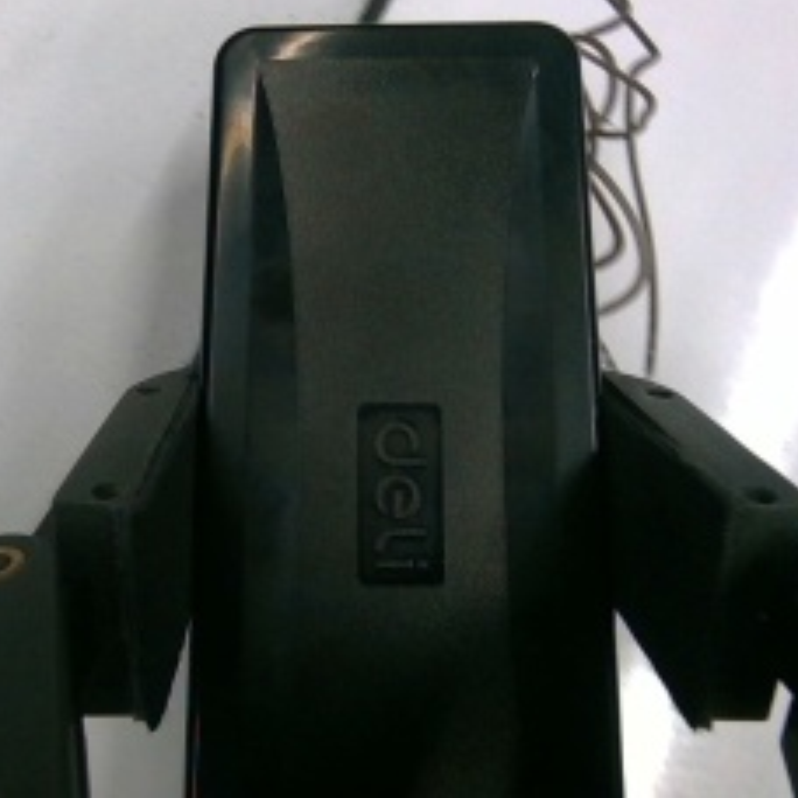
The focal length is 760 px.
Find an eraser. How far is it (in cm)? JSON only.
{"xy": [393, 414], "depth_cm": 8.1}
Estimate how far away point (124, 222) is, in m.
0.135
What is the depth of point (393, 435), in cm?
8.1
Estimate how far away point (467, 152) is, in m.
0.086
